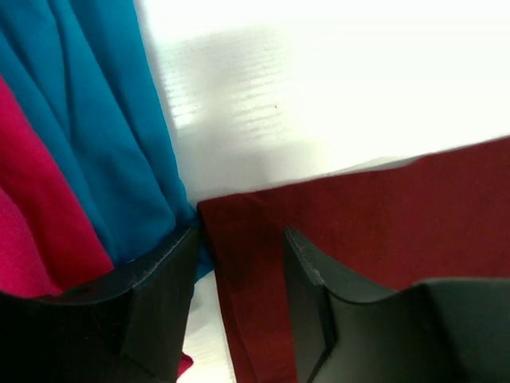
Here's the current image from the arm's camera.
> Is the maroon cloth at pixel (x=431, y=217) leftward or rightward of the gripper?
right
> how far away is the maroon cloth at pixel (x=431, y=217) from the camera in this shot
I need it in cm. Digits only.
16.4
